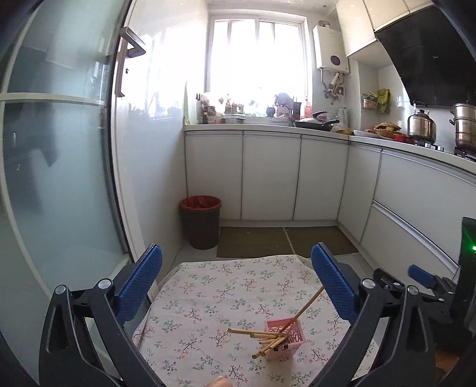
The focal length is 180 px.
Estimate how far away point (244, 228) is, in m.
1.433
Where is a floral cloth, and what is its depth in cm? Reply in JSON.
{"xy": [182, 338], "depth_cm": 35.4}
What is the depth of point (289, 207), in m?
1.360
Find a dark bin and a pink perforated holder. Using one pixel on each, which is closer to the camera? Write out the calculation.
Dark bin: at (200, 211), depth ≈ 105.4 cm
Pink perforated holder: at (296, 339), depth ≈ 29.8 cm
Comparison: 29.8 < 105.4
Closer: pink perforated holder
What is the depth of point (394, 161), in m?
0.710
